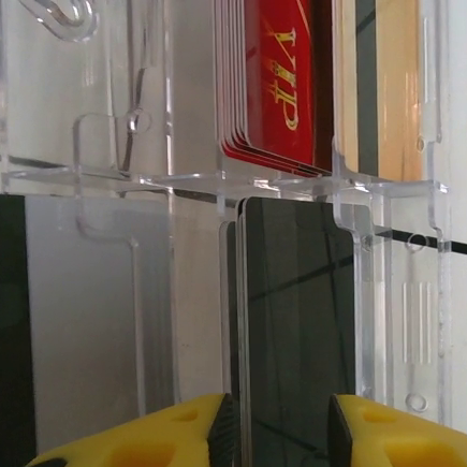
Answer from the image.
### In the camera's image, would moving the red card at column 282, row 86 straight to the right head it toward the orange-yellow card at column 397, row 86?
Yes

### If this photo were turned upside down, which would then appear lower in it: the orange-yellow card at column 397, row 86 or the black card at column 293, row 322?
The orange-yellow card

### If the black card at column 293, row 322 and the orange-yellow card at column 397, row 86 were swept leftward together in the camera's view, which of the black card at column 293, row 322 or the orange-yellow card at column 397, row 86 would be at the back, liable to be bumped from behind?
The orange-yellow card

